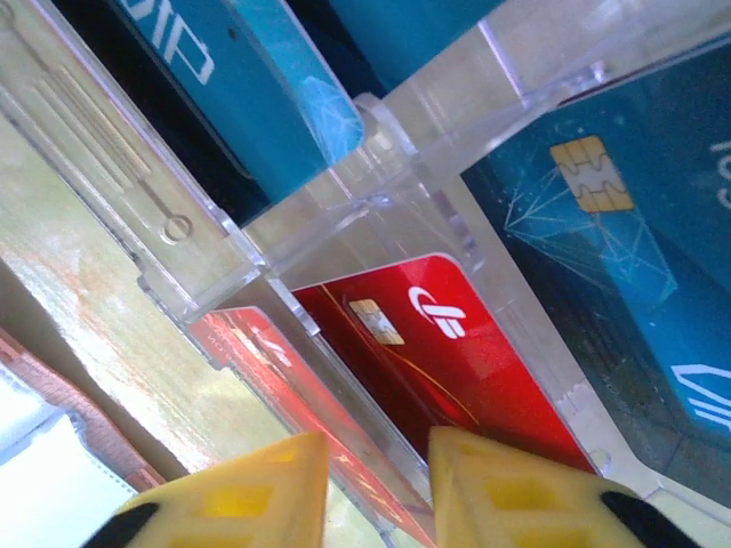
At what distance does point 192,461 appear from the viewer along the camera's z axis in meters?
0.132

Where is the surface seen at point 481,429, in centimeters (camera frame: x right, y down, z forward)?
(2.1, 3.0, 8.5)

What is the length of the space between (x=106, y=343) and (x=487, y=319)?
0.107 meters

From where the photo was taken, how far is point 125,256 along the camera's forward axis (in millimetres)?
118

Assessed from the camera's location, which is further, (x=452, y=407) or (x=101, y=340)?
(x=101, y=340)

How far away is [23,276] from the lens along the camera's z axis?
0.114m

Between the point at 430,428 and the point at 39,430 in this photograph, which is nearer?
the point at 430,428

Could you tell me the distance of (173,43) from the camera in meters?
0.067

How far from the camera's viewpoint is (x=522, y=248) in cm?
8.2

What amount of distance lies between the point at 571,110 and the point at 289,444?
72mm

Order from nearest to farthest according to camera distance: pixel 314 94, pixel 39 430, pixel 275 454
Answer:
pixel 314 94 → pixel 275 454 → pixel 39 430

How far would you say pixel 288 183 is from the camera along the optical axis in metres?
0.072

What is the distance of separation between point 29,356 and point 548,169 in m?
0.126

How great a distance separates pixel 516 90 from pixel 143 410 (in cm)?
12.5

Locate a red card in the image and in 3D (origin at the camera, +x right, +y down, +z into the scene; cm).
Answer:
(446, 355), at (1.3, 1.4, 7.5)

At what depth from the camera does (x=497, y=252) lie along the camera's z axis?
0.086m

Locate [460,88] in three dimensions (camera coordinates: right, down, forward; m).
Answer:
(0.012, -0.024, 0.056)

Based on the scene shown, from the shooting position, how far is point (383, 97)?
2.38 inches
